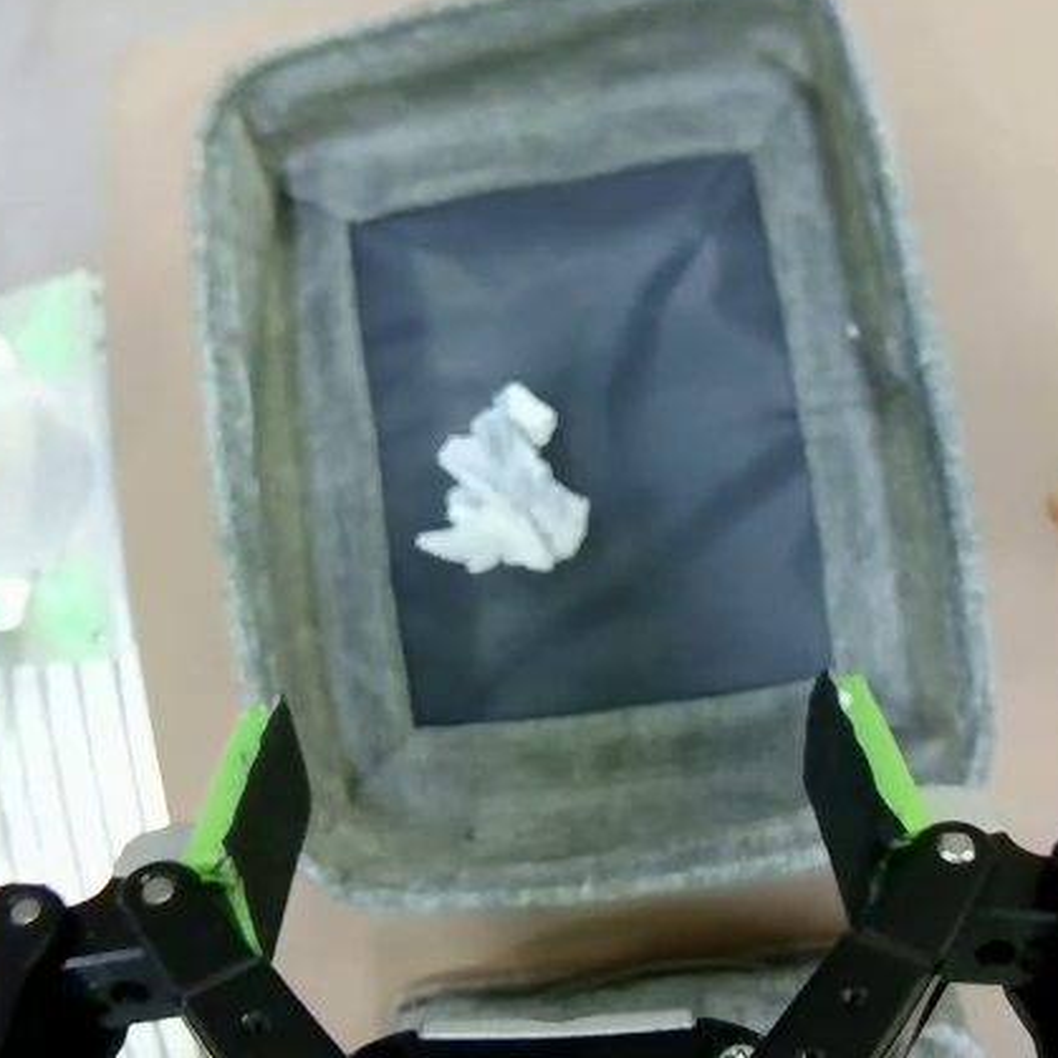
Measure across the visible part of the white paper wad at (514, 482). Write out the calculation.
Real span ≈ 6.6 cm
Edge pixels: (492, 570), (536, 396)
Span in pixels = √((536 − 492)² + (570 − 396)²) = 179 px
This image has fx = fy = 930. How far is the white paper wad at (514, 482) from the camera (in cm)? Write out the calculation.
Distance from the camera = focal length × real span ÷ span in pixels = 930 × 6.6 ÷ 179 = 34.3 cm
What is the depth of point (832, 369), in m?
0.327
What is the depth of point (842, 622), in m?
0.324
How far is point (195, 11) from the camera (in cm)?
138.8
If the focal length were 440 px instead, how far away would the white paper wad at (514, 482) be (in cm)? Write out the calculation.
Distance from the camera = focal length × real span ÷ span in pixels = 440 × 6.6 ÷ 179 = 16.2 cm
